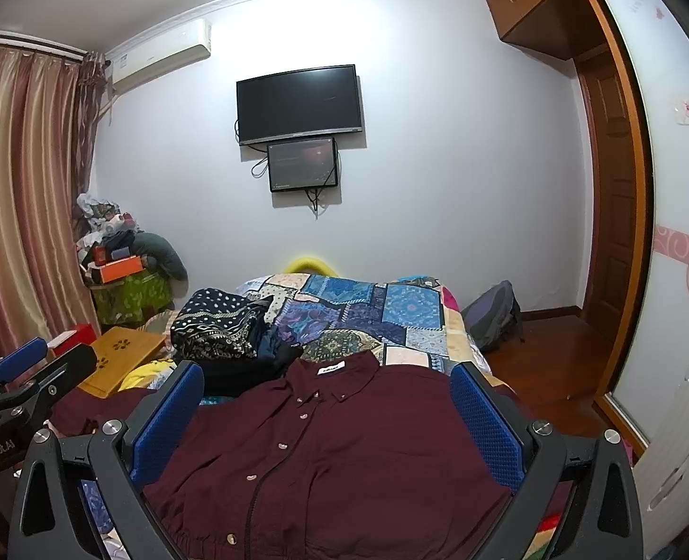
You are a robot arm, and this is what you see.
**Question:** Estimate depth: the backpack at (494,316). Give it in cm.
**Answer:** 155.5 cm

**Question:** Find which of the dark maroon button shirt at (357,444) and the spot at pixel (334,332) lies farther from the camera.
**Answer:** The spot at pixel (334,332)

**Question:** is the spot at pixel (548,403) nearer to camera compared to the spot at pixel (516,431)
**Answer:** No

